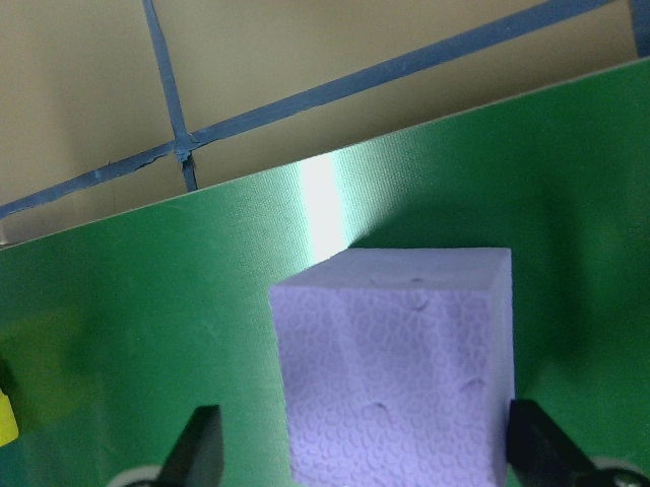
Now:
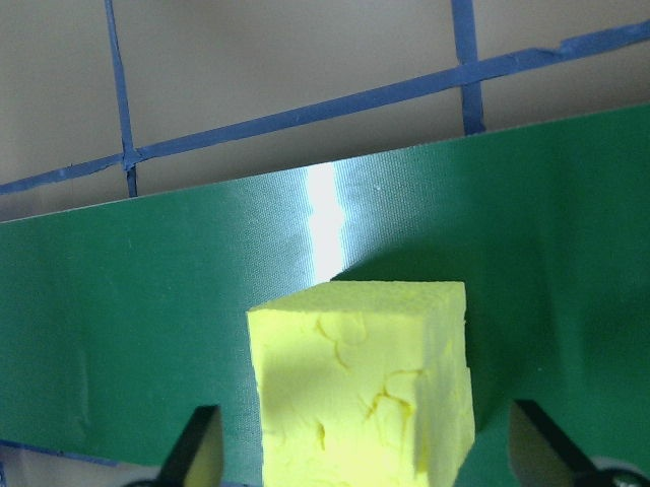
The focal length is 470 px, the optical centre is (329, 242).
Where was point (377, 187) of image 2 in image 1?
moved
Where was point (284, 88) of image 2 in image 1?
[383, 33]
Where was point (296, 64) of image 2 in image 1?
[396, 1]
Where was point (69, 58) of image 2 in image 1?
[94, 37]
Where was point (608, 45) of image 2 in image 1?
out of view
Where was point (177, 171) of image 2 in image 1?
[247, 153]
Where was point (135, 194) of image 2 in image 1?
[195, 187]
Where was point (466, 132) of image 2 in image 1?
[641, 53]
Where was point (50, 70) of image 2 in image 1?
[70, 55]
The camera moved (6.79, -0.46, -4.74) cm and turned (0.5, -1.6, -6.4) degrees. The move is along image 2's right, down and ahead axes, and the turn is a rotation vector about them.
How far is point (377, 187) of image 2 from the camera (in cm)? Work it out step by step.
Match in image 1: it moved, so can't triangulate
Estimated depth ≈ 18.3 cm
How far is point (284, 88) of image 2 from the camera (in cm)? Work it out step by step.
Match in image 1: (383, 33)
Lens distortion: small
With the camera's turn undone = (383, 33) rotated by (-0.5, 1.6, 6.4) degrees = (419, 45)
Shift in x = 419 - 284 = 135 px
Pixels from centre = 419 - 329 = 90 px
Depth = (focal length · move right - pixels from centre · move ahead) / shift = (470 · 6.79 - 90 · (-4.74)) / 135 = (3191.3 - (-426.6)) / 135 = 3617.9 / 135 = 26.8 cm
